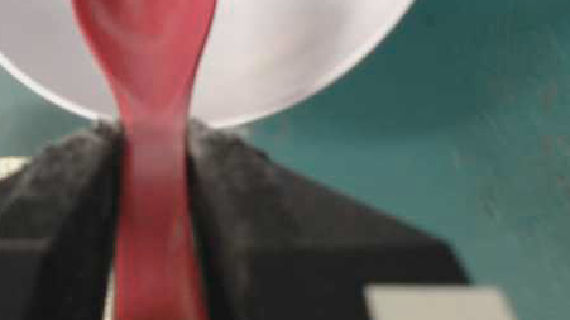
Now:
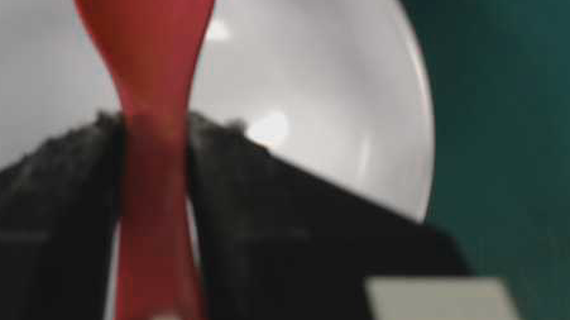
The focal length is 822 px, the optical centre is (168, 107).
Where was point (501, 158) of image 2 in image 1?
out of view
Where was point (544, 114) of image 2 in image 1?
out of view
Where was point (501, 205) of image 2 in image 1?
out of view
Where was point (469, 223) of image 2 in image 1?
out of view
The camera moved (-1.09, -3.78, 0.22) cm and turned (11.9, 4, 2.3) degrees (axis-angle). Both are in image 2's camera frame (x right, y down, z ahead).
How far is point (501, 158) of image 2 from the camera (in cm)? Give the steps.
In image 1: out of view, so can't triangulate
Depth by eye ~ 27.3 cm
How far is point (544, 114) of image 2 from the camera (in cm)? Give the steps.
In image 1: out of view, so can't triangulate
Depth by eye ~ 27.3 cm
